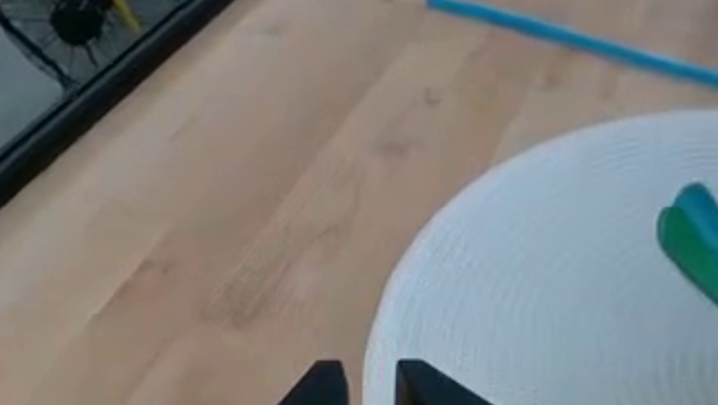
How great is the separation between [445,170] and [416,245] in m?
0.063

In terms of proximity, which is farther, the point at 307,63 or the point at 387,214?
the point at 307,63

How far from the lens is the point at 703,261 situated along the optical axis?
23.2cm

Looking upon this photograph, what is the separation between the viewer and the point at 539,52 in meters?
0.490

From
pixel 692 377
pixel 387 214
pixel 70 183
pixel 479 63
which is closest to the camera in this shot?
pixel 692 377

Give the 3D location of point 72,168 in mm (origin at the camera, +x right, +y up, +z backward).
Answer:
(-180, 22, -440)

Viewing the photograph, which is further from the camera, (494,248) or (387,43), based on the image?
(387,43)

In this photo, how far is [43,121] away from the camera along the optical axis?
45.1 centimetres

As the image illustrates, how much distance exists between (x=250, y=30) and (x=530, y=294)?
313mm

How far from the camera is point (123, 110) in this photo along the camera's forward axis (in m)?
0.482

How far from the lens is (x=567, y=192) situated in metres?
0.383

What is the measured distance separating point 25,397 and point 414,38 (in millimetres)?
343

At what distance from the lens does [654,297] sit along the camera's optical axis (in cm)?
33.1

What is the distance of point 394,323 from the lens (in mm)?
330

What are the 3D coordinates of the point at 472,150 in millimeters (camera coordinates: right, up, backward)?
(63, 29, -421)

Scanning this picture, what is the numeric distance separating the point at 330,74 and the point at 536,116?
139 mm

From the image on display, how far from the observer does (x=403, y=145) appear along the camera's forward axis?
16.87 inches

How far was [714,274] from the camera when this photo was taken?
0.232m

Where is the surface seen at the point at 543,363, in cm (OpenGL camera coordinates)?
(7.8, -6.9, -30.9)

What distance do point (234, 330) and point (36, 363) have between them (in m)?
0.097

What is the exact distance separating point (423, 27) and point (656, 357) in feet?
0.976

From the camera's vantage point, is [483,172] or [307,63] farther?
[307,63]

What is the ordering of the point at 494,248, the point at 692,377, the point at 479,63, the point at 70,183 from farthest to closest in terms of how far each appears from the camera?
the point at 479,63 → the point at 70,183 → the point at 494,248 → the point at 692,377
